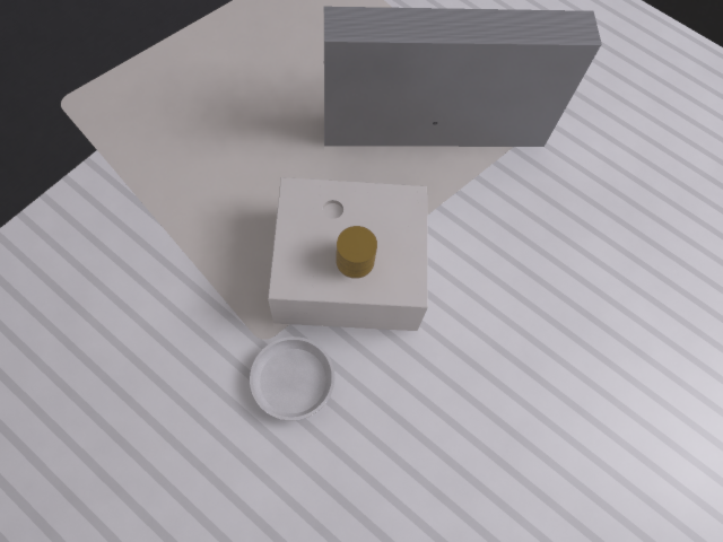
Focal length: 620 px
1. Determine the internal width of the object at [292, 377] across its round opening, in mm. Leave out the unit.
57
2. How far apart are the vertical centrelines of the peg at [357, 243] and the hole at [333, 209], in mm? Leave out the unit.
45
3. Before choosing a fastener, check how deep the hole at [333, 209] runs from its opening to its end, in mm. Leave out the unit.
5
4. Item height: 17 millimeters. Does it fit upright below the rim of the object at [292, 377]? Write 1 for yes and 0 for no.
0
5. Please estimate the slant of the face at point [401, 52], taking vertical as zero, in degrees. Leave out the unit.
0
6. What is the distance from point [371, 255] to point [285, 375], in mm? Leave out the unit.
117
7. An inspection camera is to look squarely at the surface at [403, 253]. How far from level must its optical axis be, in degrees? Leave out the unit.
90
